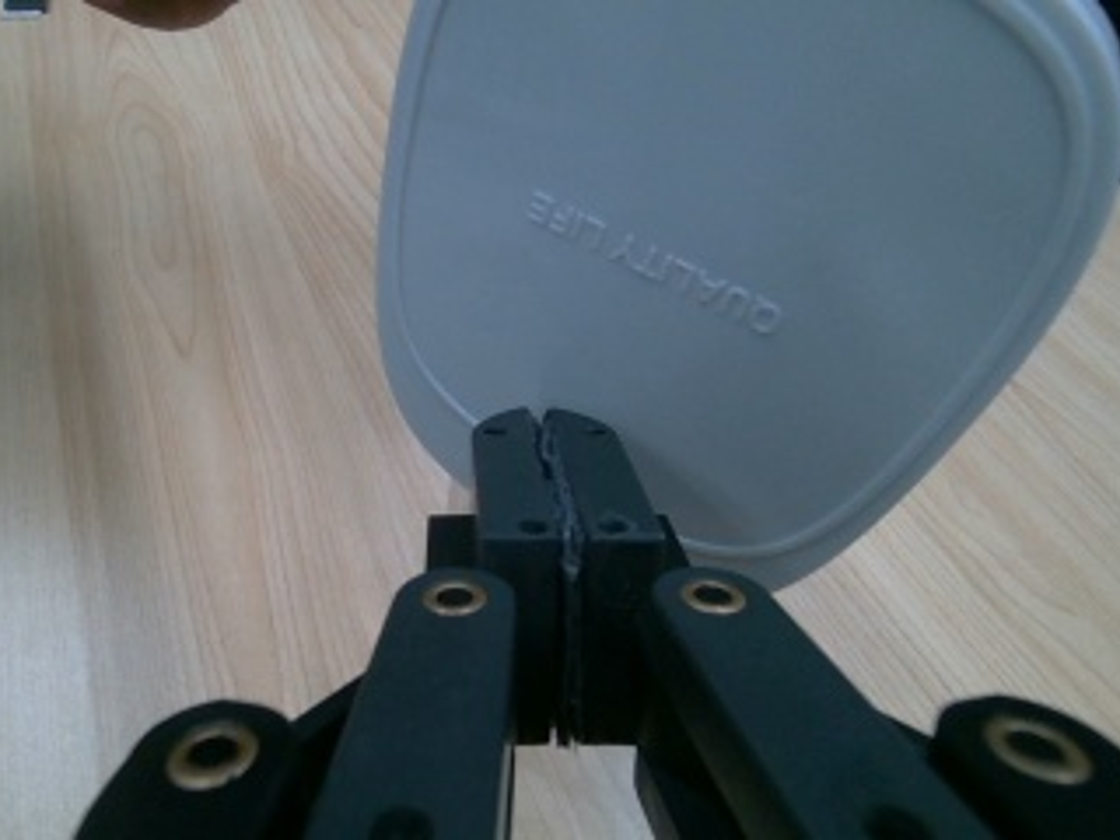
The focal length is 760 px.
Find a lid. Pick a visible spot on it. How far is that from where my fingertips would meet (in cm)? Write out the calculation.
Where the fingertips would meet: pixel (534, 463), depth ≈ 11.2 cm
Lid: pixel (747, 204), depth ≈ 8.5 cm
Forward = object depth - fingertip depth = 8.5 - 11.2 = -2.7 cm
Right of the fingertips ≈ 2.2 cm
Down from the fingertips ≈ -3.1 cm
Distance = √(forward² + right² + down²) = √((-2.7)² + 2.2² + (-3.1)²) = 4.7 cm
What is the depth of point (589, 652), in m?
0.078
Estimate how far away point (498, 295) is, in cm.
11.5
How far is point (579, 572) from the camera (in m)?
0.079
